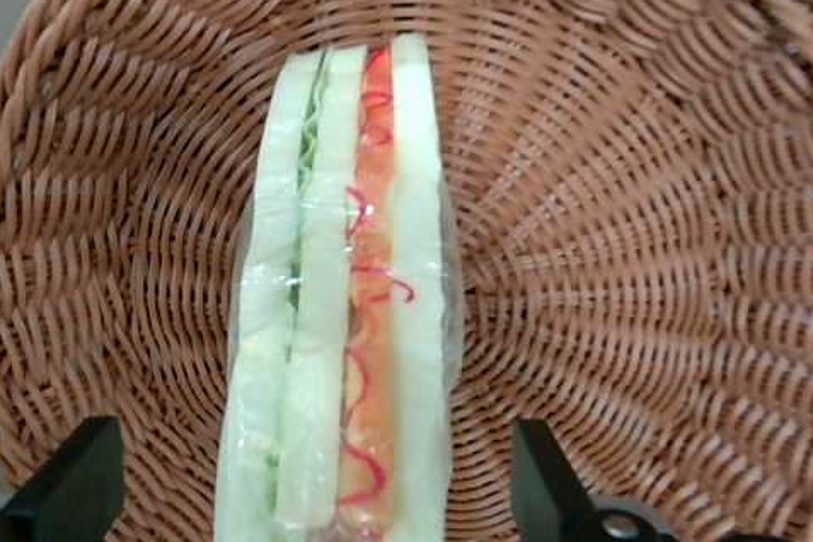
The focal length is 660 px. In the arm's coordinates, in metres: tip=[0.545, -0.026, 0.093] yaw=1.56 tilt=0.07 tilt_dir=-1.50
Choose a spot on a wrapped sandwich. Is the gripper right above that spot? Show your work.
Wrapped sandwich: pixel (341, 326)
Spot straight below the gripper: (322, 428)
Gap right in the picture ~ 0.006 m
Gap up in the picture ~ 0.029 m
Picture right, in the arm's axes = (cos(yaw), sin(yaw)) = (cos(1.56), sin(1.56)) = (0.011, 1.000)
Picture up, in the arm's axes = (-sin(yaw), cos(yaw)) = (-1.000, 0.011)
Move = gap right * picture right + gap up * picture up = 0.006 * (0.011, 1.000) + 0.029 * (-1.000, 0.011) = (-0.029, 0.006) m
New position = tip + move = (0.545, -0.026) + (-0.029, 0.006) = (0.516, -0.020) m
Length of the move = sqrt((-0.029)**2 + 0.006**2) = 0.030 m
Lined up (within 0.02 m)? 0.030 >= 0.02, so no
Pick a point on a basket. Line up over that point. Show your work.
Basket: pixel (672, 138)
Spot straight below the gripper: (322, 428)
Gap right in the picture ~ 0.109 m
Gap up in the picture ~ 0.065 m
Picture right, in the arm's axes = (cos(yaw), sin(yaw)) = (cos(1.56), sin(1.56)) = (0.011, 1.000)
Picture up, in the arm's axes = (-sin(yaw), cos(yaw)) = (-1.000, 0.011)
Move = gap right * picture right + gap up * picture up = 0.109 * (0.011, 1.000) + 0.065 * (-1.000, 0.011) = (-0.064, 0.110) m
New position = tip + move = (0.545, -0.026) + (-0.064, 0.110) = (0.481, 0.084) m
Length of the move = sqrt((-0.064)**2 + 0.110**2) = 0.127 m
Lined up before the move (within 0.02 m)? 0.127 >= 0.02, so no
